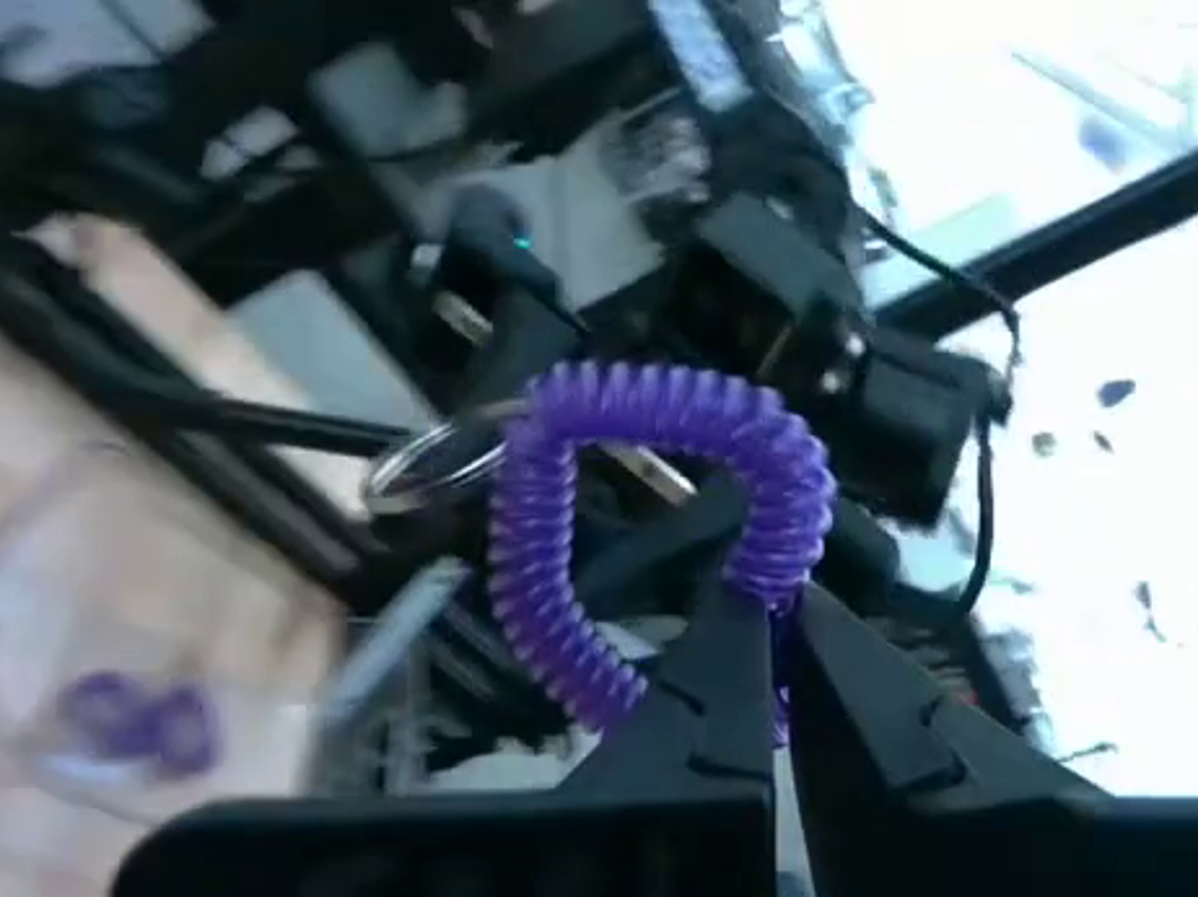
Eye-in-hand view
Q: Teleop here, how wide is the purple keychain so I can set the jaws (centimeters)?
A: 4.3
Q: How far does the purple keychain extend at its longest (centimeters)?
A: 9.1
